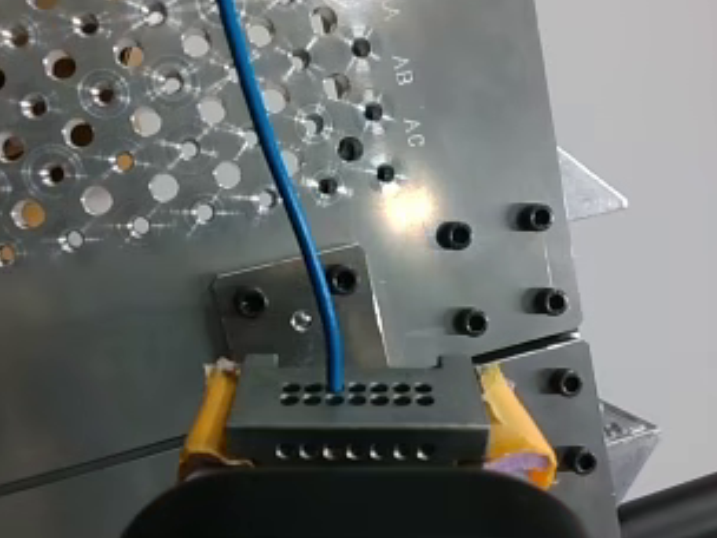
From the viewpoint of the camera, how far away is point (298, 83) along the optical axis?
22.5 cm

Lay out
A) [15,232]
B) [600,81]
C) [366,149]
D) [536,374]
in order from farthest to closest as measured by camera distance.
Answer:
1. [600,81]
2. [536,374]
3. [366,149]
4. [15,232]

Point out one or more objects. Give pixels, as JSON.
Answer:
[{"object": "dark multi-hole connector", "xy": [359, 409]}]

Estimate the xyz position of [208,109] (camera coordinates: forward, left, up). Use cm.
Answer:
(21.9, 4.6, 4.9)

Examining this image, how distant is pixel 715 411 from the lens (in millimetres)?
320

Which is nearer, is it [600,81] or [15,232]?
[15,232]

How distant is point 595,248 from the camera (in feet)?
0.97

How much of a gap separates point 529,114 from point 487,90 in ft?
0.06

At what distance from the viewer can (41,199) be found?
21.0cm

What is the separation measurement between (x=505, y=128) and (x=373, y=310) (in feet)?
0.25

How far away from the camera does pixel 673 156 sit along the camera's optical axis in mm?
300

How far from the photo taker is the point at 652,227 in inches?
11.85

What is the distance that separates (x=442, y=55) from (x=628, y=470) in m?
0.18

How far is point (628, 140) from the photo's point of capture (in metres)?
0.29

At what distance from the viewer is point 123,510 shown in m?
0.22

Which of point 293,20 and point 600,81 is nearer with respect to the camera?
point 293,20

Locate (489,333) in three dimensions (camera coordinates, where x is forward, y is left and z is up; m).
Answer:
(0.247, -0.046, -0.023)

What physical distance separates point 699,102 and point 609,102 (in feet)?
0.14
